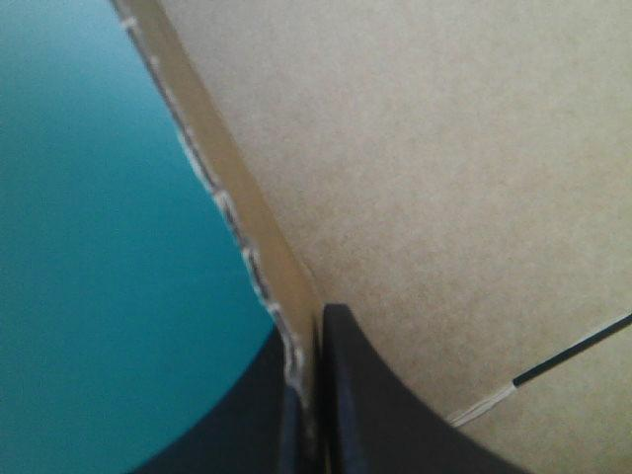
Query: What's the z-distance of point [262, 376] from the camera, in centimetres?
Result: 8
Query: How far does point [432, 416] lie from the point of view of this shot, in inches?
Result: 3
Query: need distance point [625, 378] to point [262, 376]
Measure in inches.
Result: 8
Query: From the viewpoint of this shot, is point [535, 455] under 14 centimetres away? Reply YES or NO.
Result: NO
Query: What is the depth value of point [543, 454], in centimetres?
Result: 23
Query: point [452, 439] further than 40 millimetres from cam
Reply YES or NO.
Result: YES
